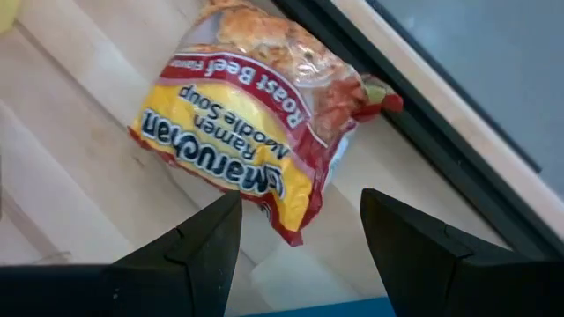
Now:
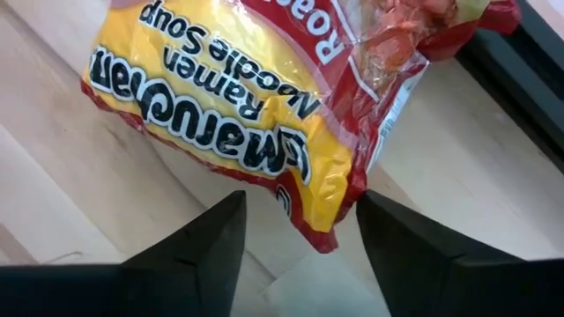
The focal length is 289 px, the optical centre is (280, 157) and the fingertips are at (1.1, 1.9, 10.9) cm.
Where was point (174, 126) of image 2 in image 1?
[199, 162]
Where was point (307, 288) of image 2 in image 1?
[280, 272]
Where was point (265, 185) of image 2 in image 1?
[254, 201]
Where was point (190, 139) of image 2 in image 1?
[209, 170]
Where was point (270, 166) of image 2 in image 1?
[259, 188]
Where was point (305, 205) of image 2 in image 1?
[281, 213]
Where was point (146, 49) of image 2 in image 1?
[182, 114]
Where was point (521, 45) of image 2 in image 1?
[414, 111]
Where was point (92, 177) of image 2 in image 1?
[117, 192]
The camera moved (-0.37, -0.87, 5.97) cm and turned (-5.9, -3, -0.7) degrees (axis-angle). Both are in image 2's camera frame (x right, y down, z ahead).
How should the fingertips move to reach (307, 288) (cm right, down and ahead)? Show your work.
Same point in image 1: (280, 272)
Lens distortion: small
Without the rotation = (280, 272) rotated by (5.9, 3, 0.7) degrees = (294, 239)
Disparity in y = 239 − 288 = -49 px
Pixels from centre = 239 − 157 = 82 px
Depth = (focal length × move down − pixels from centre × move ahead) / disparity = (289 × (-0.87) − 82 × 5.97) / (-49) = (-251.43 − 489.54) / (-49) = -740.97 / (-49) = 15.1 cm
Right of the camera = (x − centre x) × depth / focal length = (307 − 280) × 15.1 / 289 = 1.4 cm
Down from the camera = (y − centre y) × depth / focal length = (288 − 157) × 15.1 / 289 = 6.8 cm
From the fingertips = (right, down, depth) − fingertips = (1.4, 6.8, 15.1) − (1.1, 1.9, 10.9) = (0.3, 4.9, 4.2) cm
Between the fingers? no
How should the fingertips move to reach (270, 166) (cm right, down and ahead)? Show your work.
Same point in image 1: (259, 188)
Lens distortion: small
Without the rotation = (259, 188) rotated by (5.9, 3, 0.7) degrees = (274, 158)
Disparity in y = 158 − 166 = -8 px, too small to triangulate
Estimated depth ≈ 9.1 cm
Right of the camera = (x − centre x) × depth / focal length = (270 − 280) × 9.1 / 289 = -0.3 cm
Down from the camera = (y − centre y) × depth / focal length = (166 − 157) × 9.1 / 289 = 0.3 cm
From the fingertips = (right, down, depth) − fingertips = (-0.3, 0.3, 9.1) − (1.1, 1.9, 10.9) = (-1.4, -1.6, -1.8) cm
Between the fingers? no
